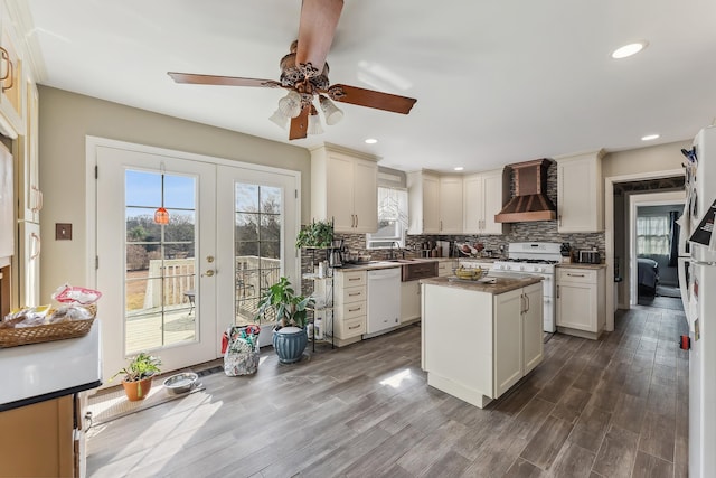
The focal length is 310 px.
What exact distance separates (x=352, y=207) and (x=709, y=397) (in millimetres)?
3509

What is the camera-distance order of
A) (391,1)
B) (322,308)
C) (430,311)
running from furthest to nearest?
1. (322,308)
2. (430,311)
3. (391,1)

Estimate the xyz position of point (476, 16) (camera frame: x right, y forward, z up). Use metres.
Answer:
(0.62, 1.63, 1.16)

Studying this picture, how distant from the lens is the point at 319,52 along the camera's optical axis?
154 cm

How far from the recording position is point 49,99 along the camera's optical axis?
238 centimetres

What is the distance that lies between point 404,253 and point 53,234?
4.39 m

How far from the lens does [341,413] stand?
2297 mm

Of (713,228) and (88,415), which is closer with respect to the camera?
(713,228)

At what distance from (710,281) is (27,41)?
11.3 ft

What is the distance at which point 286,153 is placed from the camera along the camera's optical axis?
3.82 m

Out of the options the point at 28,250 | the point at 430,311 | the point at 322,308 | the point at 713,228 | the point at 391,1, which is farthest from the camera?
the point at 322,308

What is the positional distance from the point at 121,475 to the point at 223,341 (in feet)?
4.66

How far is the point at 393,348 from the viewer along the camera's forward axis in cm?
364

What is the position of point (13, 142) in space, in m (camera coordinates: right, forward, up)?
(-1.98, 1.80, 0.55)

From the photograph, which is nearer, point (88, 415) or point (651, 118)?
point (88, 415)

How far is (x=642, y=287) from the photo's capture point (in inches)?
253

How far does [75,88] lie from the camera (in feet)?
7.92

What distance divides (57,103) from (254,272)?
215 cm

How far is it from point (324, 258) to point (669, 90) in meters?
3.63

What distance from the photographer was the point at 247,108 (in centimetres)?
277

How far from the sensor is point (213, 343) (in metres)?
3.22

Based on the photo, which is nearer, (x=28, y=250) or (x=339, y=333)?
(x=28, y=250)

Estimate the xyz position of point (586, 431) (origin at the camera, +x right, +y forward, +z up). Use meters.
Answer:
(1.53, 2.10, -1.29)
